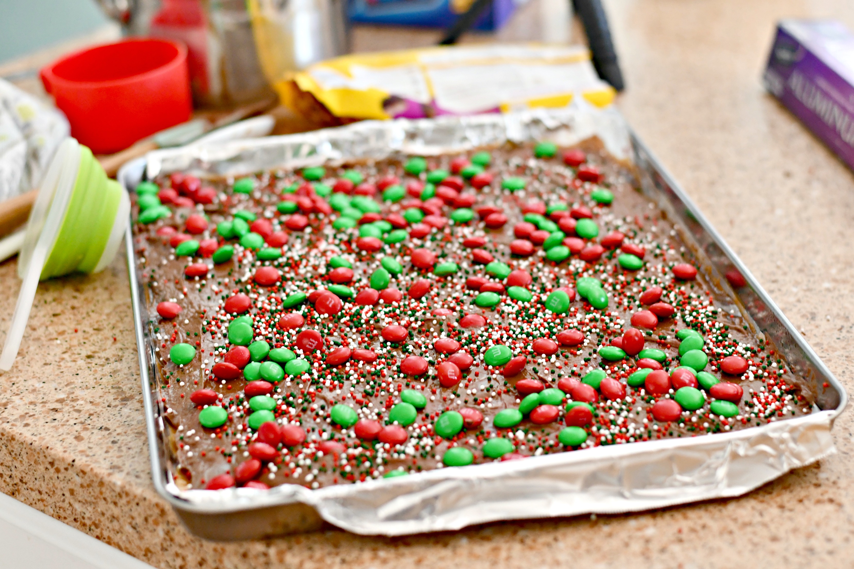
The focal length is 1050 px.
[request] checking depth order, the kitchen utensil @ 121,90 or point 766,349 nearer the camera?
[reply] point 766,349
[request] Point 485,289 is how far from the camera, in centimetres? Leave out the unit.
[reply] 58.4
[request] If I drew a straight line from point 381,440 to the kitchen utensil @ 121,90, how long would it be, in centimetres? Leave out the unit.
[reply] 32.7
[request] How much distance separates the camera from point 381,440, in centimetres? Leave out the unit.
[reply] 50.6
